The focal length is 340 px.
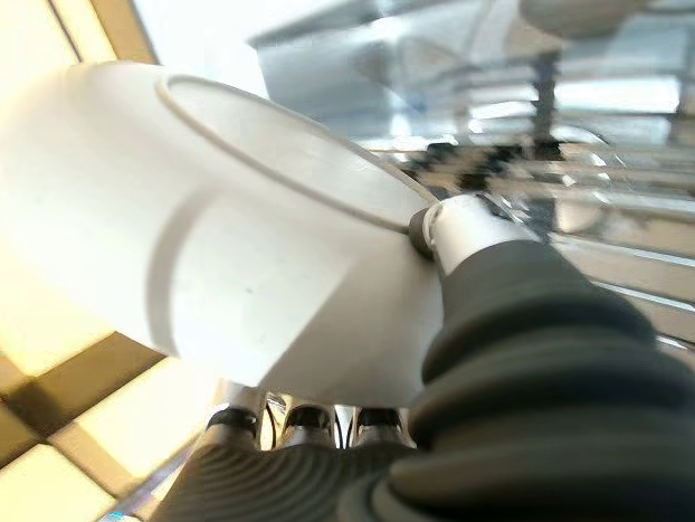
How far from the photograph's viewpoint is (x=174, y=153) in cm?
8.7

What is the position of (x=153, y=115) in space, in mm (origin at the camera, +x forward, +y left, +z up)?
(93, 52, 39)

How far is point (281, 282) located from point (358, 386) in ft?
0.115

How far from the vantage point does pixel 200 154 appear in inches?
3.53

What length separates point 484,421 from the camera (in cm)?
5.1

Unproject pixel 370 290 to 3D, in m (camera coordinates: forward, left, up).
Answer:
(0.094, -0.006, -0.008)

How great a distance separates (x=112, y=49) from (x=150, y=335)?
1.226 feet

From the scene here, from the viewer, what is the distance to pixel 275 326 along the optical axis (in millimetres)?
85

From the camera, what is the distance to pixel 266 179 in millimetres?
94

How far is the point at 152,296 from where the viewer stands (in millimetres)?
81

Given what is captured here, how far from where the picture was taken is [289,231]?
3.53 inches

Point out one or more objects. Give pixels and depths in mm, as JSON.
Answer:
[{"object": "plate", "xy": [213, 229], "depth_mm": 84}]

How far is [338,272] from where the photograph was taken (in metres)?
0.091

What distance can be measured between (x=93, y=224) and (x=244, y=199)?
3.4cm

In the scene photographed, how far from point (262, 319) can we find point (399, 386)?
0.141 ft
